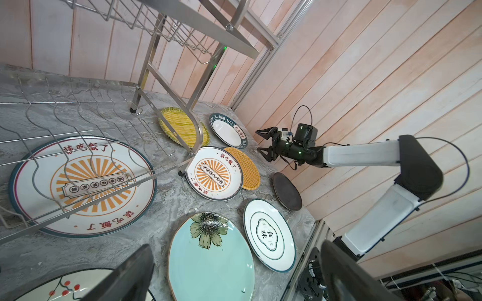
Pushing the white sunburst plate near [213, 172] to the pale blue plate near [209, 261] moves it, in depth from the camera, closer
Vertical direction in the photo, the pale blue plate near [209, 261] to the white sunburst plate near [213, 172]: up.
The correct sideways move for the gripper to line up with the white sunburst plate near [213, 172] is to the left.
